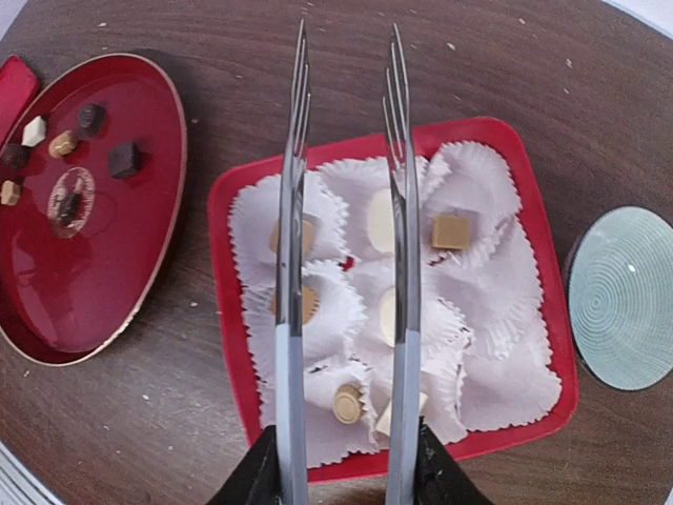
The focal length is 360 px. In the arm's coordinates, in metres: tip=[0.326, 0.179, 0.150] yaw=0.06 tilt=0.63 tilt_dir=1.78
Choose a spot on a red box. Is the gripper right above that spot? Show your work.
Red box: pixel (496, 134)
Going straight down, the gripper lands at: (368, 379)
Gap right in the image ≈ 0.085 m
Gap up in the image ≈ 0.141 m
Image right, in the arm's axes = (cos(yaw), sin(yaw)) = (cos(0.06), sin(0.06)) = (0.998, 0.060)
Image up, in the arm's axes = (-sin(yaw), cos(yaw)) = (-0.060, 0.998)
Move = gap right * image right + gap up * image up = 0.085 * (0.998, 0.060) + 0.141 * (-0.060, 0.998) = (0.076, 0.146) m
New position = tip + move = (0.326, 0.179) + (0.076, 0.146) = (0.402, 0.325) m
Distance to move = sqrt(0.076^2 + 0.146^2) = 0.165 m
Lined up (within 0.02 m)? 0.165 >= 0.02, so no
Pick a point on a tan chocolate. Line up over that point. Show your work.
Tan chocolate: pixel (449, 228)
Going straight down, the gripper lands at: (368, 379)
Gap right in the image ≈ 0.052 m
Gap up in the image ≈ 0.090 m
Image right, in the arm's axes = (cos(yaw), sin(yaw)) = (cos(0.06), sin(0.06)) = (0.998, 0.060)
Image up, in the arm's axes = (-sin(yaw), cos(yaw)) = (-0.060, 0.998)
Move = gap right * image right + gap up * image up = 0.052 * (0.998, 0.060) + 0.090 * (-0.060, 0.998) = (0.046, 0.093) m
New position = tip + move = (0.326, 0.179) + (0.046, 0.093) = (0.372, 0.272) m
Distance to move = sqrt(0.046^2 + 0.093^2) = 0.104 m
Lined up already (within 0.02 m)? 0.104 >= 0.02, so no
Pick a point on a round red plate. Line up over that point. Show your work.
Round red plate: pixel (74, 289)
Going straight down, the gripper lands at: (368, 379)
Gap right in the image ≈ -0.259 m
Gap up in the image ≈ 0.056 m
Image right, in the arm's axes = (cos(yaw), sin(yaw)) = (cos(0.06), sin(0.06)) = (0.998, 0.060)
Image up, in the arm's axes = (-sin(yaw), cos(yaw)) = (-0.060, 0.998)
Move = gap right * image right + gap up * image up = -0.259 * (0.998, 0.060) + 0.056 * (-0.060, 0.998) = (-0.262, 0.040) m
New position = tip + move = (0.326, 0.179) + (-0.262, 0.040) = (0.064, 0.219) m
Distance to move = sqrt((-0.262)^2 + 0.040^2) = 0.265 m
Lined up already (within 0.02 m)? 0.265 >= 0.02, so no
